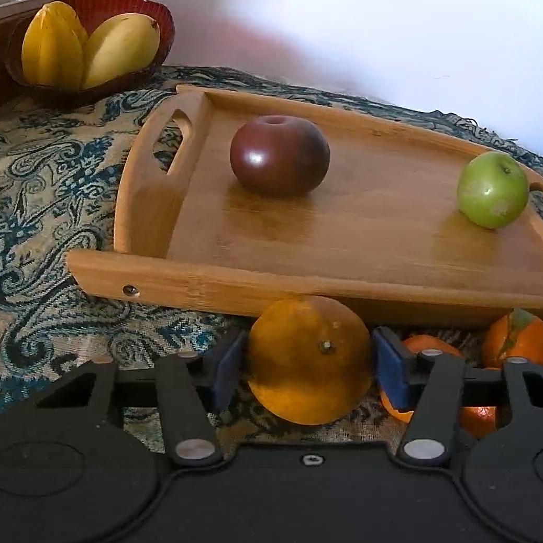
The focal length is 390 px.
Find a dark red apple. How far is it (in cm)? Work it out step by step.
Location: (280, 155)
Endpoints: (229, 153), (330, 159)
Span in the image = √((330 − 229)² + (159 − 153)²) = 101 px
True span ≈ 6.6 cm
Depth = focal length × true span / span in the image = 390 × 6.6 / 101 = 25.5 cm
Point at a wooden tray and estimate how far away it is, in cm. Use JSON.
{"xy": [366, 289], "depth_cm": 18.3}
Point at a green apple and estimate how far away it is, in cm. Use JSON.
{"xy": [492, 189], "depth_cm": 26.5}
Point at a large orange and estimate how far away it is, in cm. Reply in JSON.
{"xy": [309, 383], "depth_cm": 12.8}
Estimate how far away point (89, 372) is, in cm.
8.3
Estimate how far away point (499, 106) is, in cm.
66.8
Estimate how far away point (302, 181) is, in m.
0.247
